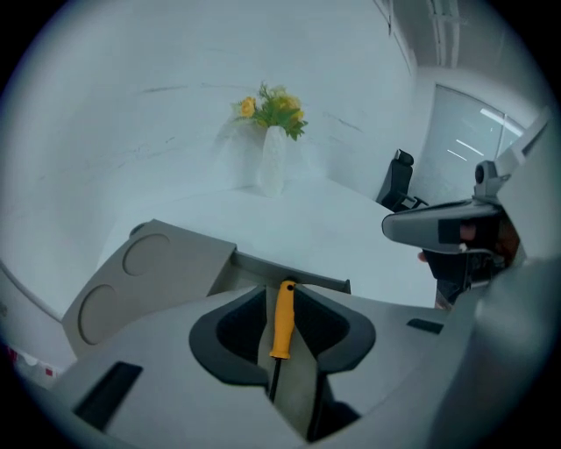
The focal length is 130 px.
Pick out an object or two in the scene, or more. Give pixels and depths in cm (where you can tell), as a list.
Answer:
- screwdriver [282, 320]: 13.2 cm
- container [150, 267]

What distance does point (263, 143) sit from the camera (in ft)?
1.316

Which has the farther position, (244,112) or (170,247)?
(244,112)

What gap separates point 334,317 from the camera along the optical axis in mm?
55

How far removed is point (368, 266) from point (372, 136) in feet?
3.497

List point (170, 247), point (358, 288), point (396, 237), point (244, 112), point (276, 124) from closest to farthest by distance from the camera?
point (396, 237), point (170, 247), point (358, 288), point (244, 112), point (276, 124)

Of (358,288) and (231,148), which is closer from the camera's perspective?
(358,288)

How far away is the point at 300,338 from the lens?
132mm

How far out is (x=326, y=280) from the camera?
6.31 inches

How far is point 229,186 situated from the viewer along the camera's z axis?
42.1 centimetres

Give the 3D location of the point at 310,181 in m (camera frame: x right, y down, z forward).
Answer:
(0.146, -0.197, 0.596)

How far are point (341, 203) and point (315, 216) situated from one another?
16.4 cm

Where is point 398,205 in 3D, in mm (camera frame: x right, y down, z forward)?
(1523, -222, 1352)

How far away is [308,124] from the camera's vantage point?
45.1cm

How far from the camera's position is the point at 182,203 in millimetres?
331

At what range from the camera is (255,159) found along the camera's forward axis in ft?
1.379

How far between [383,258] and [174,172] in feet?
1.879

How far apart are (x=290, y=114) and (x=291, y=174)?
28.9 centimetres
